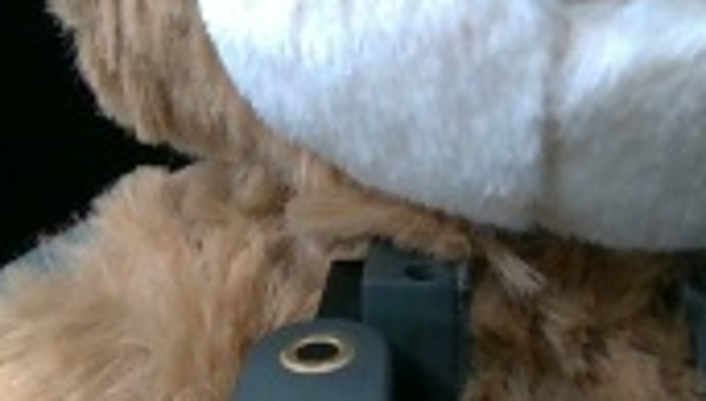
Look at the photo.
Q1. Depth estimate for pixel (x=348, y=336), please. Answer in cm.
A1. 7.6 centimeters

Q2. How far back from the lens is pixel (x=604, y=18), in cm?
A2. 6.4 centimeters

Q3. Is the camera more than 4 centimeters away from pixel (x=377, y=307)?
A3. yep

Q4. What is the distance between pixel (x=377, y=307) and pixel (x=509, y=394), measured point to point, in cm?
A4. 1.4 centimeters

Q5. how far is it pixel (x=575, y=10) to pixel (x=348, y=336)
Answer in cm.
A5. 3.2 centimeters

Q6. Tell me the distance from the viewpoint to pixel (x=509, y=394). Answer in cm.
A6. 7.9 centimeters

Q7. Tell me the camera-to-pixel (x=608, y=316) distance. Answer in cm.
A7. 8.0 centimeters

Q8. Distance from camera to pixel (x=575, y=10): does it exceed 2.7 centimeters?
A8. yep

